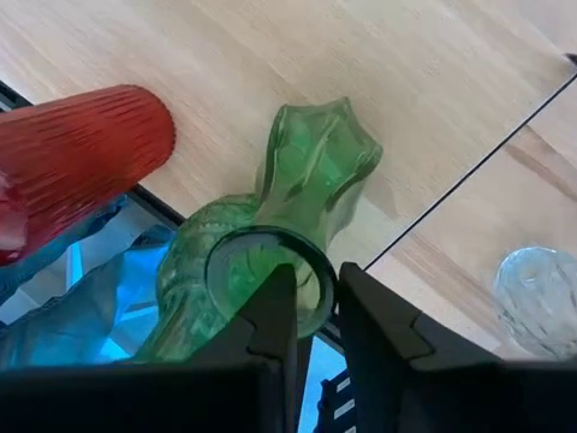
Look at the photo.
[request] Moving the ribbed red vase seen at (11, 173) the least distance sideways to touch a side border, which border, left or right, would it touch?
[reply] left
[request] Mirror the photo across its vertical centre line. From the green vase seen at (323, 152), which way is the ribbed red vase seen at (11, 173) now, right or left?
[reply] right
